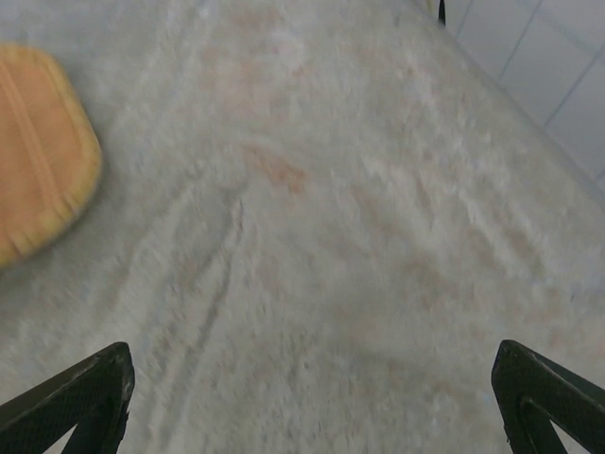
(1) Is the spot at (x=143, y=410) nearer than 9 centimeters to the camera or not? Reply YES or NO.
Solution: NO.
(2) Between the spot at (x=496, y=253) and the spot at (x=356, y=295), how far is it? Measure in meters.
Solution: 0.085
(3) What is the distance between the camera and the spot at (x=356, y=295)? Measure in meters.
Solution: 0.193
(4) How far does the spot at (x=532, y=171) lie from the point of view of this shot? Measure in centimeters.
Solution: 24.0
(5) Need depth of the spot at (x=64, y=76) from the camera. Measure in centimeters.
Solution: 25.1
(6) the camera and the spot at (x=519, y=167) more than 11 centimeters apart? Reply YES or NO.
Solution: YES.
